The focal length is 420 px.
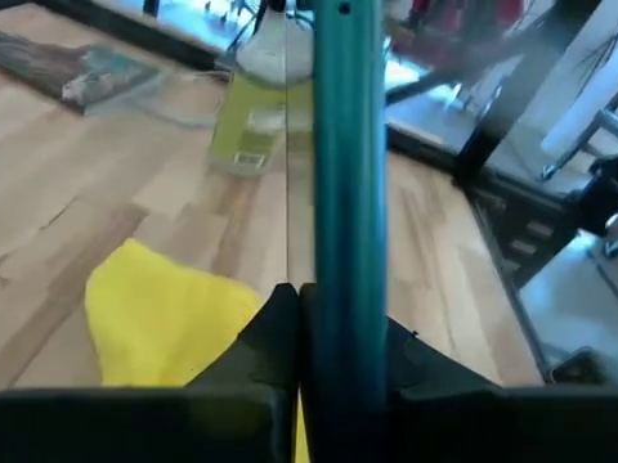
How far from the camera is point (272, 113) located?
0.43 m

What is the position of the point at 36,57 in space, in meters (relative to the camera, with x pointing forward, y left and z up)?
(0.495, 0.340, 0.218)

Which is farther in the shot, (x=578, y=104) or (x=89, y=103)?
(x=578, y=104)

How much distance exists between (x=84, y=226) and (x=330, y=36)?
1.057ft

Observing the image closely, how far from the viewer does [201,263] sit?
13.62 inches

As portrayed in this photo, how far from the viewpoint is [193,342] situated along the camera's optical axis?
10.77 inches

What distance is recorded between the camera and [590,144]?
131.13 inches

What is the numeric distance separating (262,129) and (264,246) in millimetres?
131

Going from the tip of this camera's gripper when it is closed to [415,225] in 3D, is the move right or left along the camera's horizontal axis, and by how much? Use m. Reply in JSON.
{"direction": "right", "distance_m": 0.134}

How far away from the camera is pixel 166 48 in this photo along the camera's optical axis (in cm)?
69.4

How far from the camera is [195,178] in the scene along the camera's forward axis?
1.442ft

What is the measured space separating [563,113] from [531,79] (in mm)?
3486

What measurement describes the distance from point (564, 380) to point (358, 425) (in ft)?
1.28

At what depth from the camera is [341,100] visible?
0.06m

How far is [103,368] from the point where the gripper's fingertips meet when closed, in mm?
191

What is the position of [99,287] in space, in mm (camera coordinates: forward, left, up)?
(276, 144, -39)

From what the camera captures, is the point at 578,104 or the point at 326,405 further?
the point at 578,104

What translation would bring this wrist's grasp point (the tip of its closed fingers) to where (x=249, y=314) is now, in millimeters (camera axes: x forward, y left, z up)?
(200, 47, -42)

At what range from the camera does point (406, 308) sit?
40.6cm

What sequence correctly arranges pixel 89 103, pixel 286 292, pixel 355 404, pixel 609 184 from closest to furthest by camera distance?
pixel 355 404
pixel 286 292
pixel 89 103
pixel 609 184

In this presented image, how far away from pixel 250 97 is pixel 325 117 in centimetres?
38.7

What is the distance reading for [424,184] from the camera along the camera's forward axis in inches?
26.57

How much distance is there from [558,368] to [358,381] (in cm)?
40.6

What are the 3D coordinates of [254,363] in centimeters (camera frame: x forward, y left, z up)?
(6.5, 0.9, -2.1)

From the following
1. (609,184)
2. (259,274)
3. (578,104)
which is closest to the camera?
(259,274)

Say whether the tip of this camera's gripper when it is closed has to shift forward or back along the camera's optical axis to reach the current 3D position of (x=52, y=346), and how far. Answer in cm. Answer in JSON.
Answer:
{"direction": "forward", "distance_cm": 12.9}

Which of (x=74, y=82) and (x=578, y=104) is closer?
(x=74, y=82)
